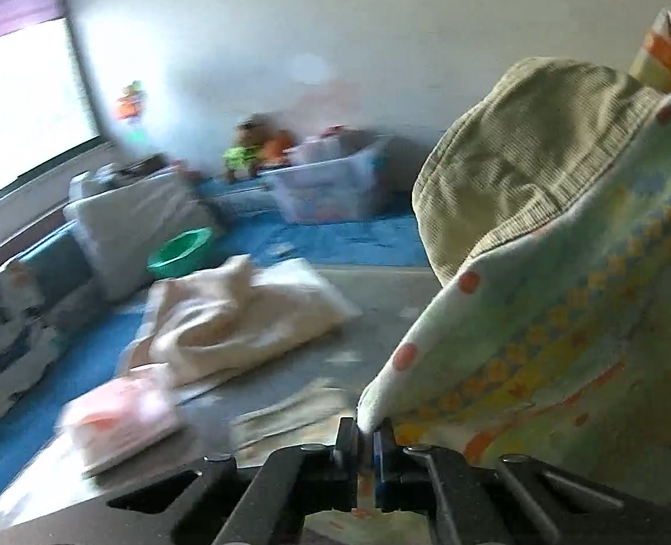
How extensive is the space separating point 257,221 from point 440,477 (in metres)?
1.847

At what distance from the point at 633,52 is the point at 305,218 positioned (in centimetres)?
133.7

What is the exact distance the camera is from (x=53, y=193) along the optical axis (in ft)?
7.086

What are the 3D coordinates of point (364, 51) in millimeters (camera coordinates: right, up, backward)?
(95, 849, -1520)

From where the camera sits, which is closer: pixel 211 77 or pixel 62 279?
pixel 62 279

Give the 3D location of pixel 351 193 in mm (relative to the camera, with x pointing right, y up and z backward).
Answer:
(53, 281, -1545)

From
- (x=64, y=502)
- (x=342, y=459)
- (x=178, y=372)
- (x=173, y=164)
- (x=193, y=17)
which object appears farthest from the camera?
(x=173, y=164)

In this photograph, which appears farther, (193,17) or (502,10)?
(193,17)

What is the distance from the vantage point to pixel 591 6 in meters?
1.030

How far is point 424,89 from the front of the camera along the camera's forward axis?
1.484 meters

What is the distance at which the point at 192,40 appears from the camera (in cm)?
184.9

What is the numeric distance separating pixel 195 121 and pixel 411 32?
121.6 cm

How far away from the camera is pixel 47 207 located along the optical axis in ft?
6.947

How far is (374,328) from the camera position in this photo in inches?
17.28

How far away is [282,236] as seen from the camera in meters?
1.637

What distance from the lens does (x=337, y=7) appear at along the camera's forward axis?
1466mm

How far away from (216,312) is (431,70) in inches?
52.16

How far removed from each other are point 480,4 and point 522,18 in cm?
15.0

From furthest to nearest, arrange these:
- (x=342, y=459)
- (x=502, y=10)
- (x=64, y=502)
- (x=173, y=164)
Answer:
(x=173, y=164) → (x=502, y=10) → (x=64, y=502) → (x=342, y=459)

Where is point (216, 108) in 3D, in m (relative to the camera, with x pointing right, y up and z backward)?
(-0.589, 0.813, -1.996)

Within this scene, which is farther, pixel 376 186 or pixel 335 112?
pixel 335 112

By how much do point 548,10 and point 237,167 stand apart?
1.440 meters

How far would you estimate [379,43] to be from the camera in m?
1.473
